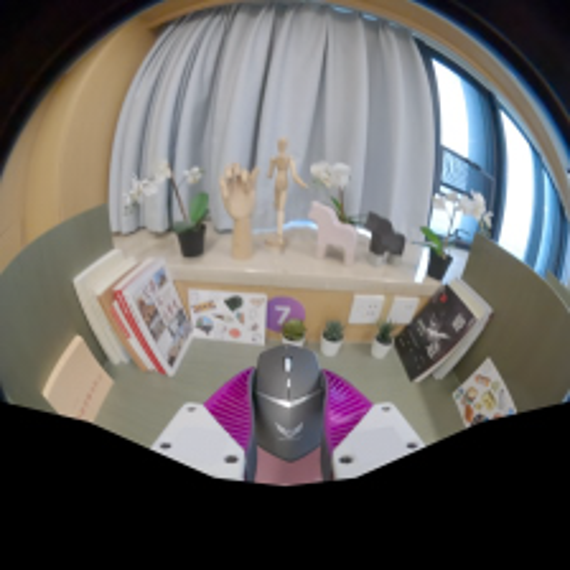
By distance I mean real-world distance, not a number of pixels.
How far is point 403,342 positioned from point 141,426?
0.734 m

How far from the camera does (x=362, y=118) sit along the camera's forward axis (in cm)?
62.0

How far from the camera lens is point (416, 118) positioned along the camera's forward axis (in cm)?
62.7

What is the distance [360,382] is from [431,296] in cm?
33.1

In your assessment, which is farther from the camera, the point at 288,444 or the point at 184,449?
the point at 288,444

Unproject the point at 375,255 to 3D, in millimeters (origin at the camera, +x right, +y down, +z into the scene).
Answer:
(257, -81, 598)

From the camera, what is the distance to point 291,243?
0.724m

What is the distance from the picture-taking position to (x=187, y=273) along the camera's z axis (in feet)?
1.760

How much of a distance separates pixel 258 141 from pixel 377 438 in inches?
34.67

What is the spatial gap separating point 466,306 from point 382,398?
31.7 cm

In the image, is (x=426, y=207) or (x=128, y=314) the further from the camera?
(x=426, y=207)

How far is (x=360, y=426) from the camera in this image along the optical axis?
81 mm

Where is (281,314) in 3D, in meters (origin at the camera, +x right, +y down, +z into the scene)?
(-0.011, 0.079, 0.587)

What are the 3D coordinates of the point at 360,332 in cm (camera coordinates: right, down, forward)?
(21.8, 14.0, 61.6)

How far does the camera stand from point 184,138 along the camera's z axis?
2.059 feet

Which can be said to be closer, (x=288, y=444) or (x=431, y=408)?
(x=288, y=444)

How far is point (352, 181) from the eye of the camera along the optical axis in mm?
737

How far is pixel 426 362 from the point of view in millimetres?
479

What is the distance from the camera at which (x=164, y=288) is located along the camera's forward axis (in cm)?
49.6

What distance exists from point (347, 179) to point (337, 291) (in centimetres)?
32.5

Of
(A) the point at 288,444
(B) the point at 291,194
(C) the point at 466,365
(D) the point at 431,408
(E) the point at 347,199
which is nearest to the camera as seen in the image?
(A) the point at 288,444

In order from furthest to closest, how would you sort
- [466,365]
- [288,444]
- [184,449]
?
[466,365], [288,444], [184,449]

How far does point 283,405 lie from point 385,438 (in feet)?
0.216
